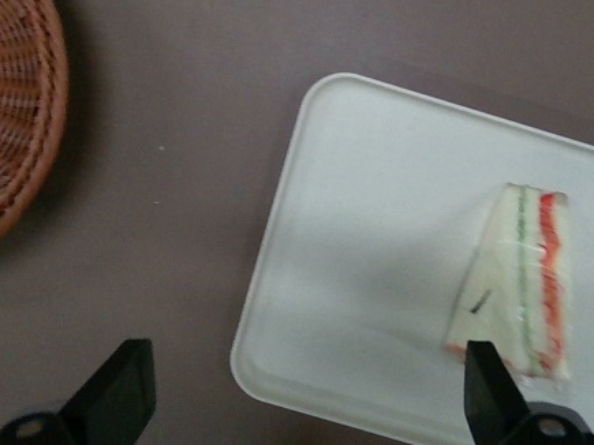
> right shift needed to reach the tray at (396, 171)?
Yes
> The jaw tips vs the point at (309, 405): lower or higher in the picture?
Higher
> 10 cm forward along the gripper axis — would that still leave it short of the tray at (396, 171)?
Yes
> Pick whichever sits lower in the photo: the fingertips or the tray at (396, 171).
The fingertips
